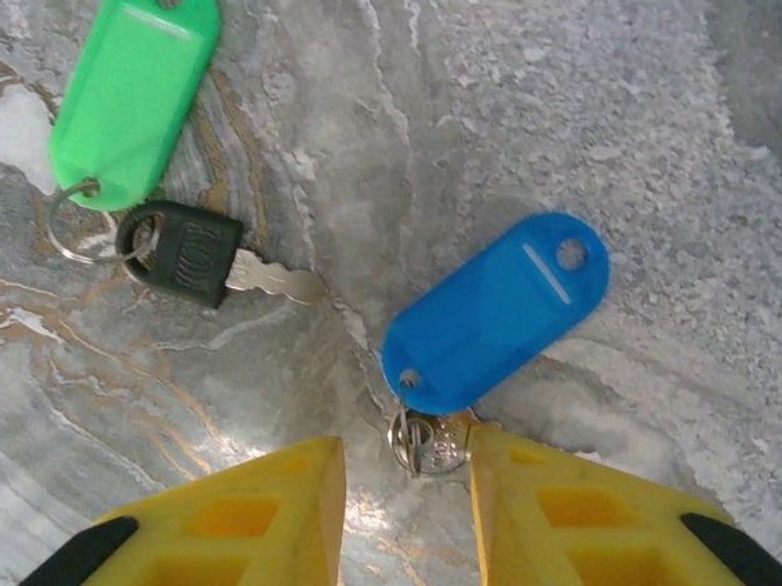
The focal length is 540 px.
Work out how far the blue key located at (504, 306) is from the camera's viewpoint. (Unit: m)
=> Maybe 0.101 m.
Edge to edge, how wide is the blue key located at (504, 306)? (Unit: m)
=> 0.022 m wide.
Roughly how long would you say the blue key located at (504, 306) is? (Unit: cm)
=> I'd say 4.9 cm.
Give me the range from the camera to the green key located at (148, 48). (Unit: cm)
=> Close to 9.9 cm.
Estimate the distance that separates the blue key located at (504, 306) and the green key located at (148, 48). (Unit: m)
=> They're about 0.081 m apart.
